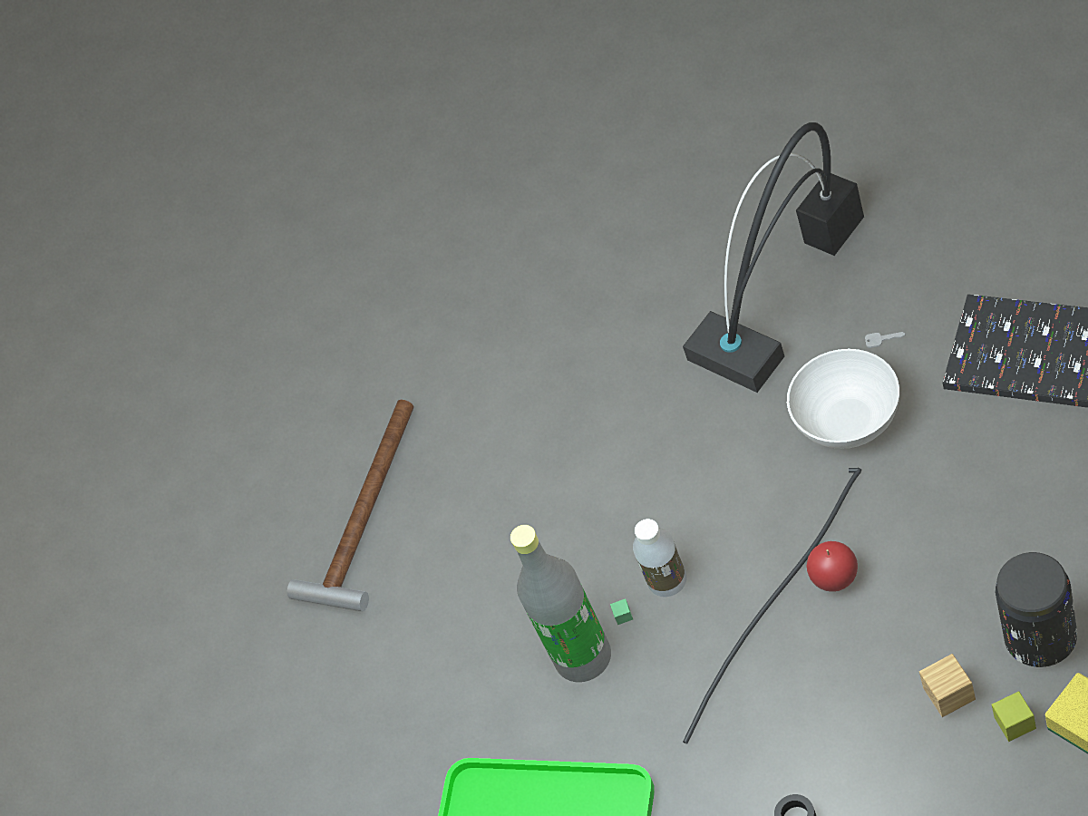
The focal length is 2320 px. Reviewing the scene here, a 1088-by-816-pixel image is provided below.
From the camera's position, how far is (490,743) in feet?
9.652

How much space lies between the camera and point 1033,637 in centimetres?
274.6

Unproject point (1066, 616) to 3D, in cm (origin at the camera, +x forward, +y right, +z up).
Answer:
(273.5, 61.6, -24.5)

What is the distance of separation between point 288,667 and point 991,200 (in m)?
1.160

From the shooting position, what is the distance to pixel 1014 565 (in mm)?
2741

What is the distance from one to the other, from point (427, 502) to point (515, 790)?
1.529 feet

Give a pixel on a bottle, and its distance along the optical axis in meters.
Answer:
[559,610], 2.816 meters

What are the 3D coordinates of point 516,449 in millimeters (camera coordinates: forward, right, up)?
(3191, -38, -57)

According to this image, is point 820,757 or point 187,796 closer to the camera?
point 820,757

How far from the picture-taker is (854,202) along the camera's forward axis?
3222 mm

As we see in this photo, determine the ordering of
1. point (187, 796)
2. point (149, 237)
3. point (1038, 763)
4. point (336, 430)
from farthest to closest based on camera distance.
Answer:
point (149, 237) → point (336, 430) → point (187, 796) → point (1038, 763)

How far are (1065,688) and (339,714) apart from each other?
0.929 m

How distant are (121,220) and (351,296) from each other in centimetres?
45.1

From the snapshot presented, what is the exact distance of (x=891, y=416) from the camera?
118.32 inches

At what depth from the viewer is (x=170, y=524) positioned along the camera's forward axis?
3269mm

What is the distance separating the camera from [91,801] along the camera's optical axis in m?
3.044

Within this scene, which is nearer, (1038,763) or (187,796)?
(1038,763)

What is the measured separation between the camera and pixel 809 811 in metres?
2.761
